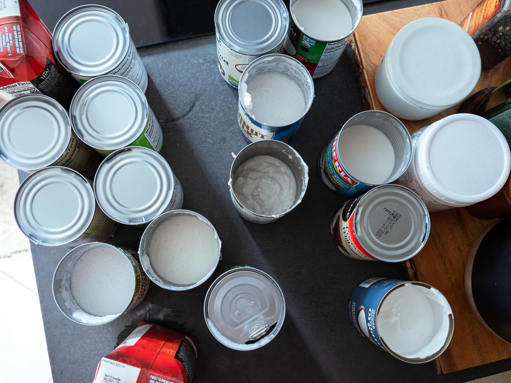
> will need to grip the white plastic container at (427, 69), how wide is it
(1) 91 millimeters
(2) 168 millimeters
(1)
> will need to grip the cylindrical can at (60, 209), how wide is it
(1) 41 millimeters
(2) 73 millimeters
(2)
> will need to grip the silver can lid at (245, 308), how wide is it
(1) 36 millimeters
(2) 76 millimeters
(2)
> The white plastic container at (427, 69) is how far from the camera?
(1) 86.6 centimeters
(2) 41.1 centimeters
(2)
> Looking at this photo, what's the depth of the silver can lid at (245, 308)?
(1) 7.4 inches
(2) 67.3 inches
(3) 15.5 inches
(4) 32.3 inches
(3)
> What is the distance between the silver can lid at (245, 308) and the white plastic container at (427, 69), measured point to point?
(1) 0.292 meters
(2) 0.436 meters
(1)
